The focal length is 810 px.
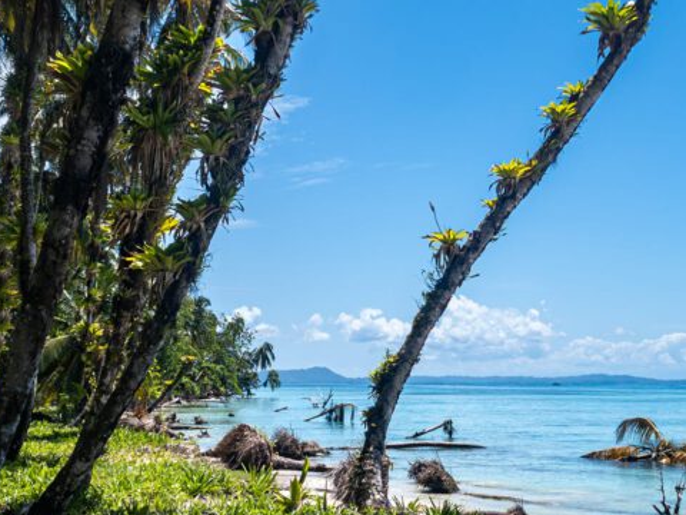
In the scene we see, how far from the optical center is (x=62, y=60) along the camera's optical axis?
7.65 meters

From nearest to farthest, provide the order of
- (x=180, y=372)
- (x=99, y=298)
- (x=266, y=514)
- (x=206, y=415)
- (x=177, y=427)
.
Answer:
1. (x=266, y=514)
2. (x=99, y=298)
3. (x=180, y=372)
4. (x=177, y=427)
5. (x=206, y=415)

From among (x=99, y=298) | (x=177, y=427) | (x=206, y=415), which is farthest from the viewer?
(x=206, y=415)

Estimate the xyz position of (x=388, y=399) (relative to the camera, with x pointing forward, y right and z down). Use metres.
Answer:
(11.38, 0.63, 2.00)

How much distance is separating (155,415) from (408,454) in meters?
10.4

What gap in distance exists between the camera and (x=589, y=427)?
50478mm

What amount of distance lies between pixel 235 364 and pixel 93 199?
146 ft

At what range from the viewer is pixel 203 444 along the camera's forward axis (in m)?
33.7

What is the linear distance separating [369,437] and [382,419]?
0.30 meters

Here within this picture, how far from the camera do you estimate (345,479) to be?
1220 cm

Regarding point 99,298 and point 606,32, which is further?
point 99,298

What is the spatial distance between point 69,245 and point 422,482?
1495 cm

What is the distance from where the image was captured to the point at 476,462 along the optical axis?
2870cm

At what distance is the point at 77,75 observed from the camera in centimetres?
766

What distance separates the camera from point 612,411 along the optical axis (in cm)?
7479

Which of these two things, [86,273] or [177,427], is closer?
[86,273]

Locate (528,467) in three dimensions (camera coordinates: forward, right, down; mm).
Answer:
(27345, 6257, 7091)

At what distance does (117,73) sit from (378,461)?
277 inches

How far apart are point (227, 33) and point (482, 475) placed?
1698 centimetres

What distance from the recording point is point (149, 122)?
9.29 meters

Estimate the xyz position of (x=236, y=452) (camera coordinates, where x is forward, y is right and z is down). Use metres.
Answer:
(19.34, -2.54, 4.66)

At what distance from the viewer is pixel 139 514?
1008cm

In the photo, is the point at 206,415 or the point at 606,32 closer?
the point at 606,32
